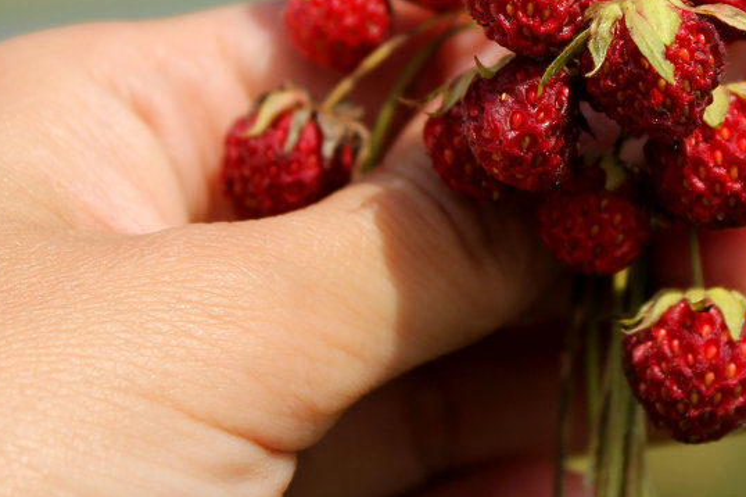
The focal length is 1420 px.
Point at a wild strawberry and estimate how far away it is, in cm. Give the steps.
Position in the image: (699, 363)
Edge pixels: (674, 290), (724, 436)
Size in pixels = sqrt((724 - 674)^2 + (436 - 290)^2) = 154 px
Actual size: about 1.4 cm
Distance from the camera = focal length * actual size / size in pixels = 1420 * 1.4 / 154 = 12.9 cm
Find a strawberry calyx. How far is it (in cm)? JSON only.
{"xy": [702, 304], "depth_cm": 12.8}
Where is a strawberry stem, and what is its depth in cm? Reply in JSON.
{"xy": [567, 413], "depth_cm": 14.7}
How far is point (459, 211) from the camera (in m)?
0.133
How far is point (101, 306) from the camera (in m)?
0.119
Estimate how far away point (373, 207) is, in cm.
13.0
